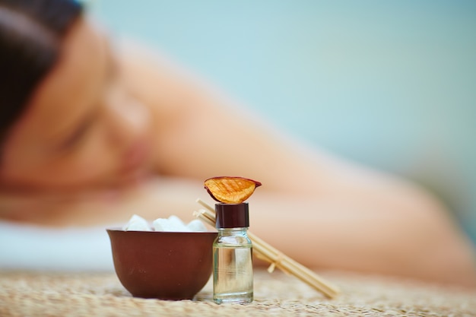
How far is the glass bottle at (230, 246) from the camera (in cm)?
73.4
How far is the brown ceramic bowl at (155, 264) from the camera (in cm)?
74.8
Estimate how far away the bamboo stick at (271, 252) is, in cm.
77.9
